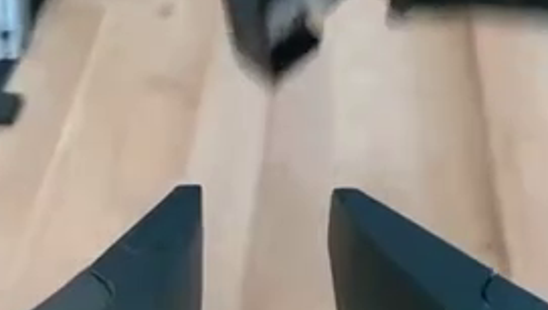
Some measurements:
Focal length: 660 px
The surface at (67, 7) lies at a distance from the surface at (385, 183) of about 29.8 centimetres.
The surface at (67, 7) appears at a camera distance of 51.9 centimetres.
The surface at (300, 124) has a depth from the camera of 42.4 centimetres.
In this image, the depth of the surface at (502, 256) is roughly 35.8 centimetres.
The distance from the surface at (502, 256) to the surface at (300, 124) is 14.2 centimetres.
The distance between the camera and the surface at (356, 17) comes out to 48.6 centimetres.
